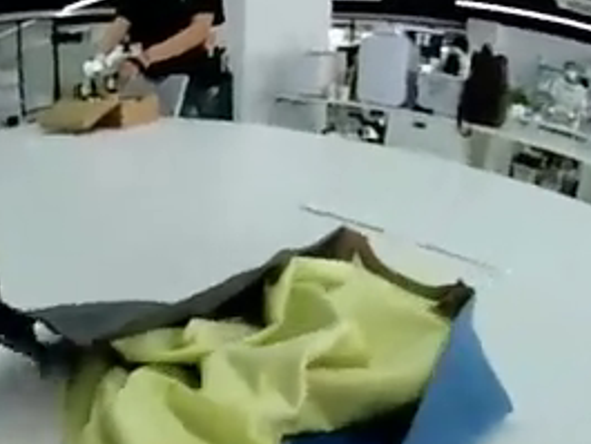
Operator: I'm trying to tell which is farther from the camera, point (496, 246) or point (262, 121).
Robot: Point (262, 121)
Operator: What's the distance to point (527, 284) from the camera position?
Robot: 473 mm
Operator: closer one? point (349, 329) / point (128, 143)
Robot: Point (349, 329)
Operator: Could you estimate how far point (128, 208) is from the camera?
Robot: 617 mm
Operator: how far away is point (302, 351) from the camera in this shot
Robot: 236 mm
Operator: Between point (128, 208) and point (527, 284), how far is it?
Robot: 508 mm
